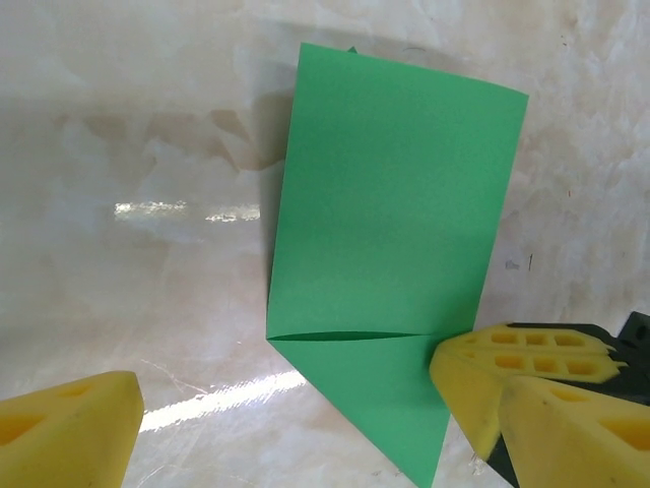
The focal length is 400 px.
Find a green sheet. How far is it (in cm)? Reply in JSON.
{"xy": [400, 155], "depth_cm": 13.3}
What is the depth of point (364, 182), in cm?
13.2
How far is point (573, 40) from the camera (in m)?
0.241
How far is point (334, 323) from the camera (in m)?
0.146
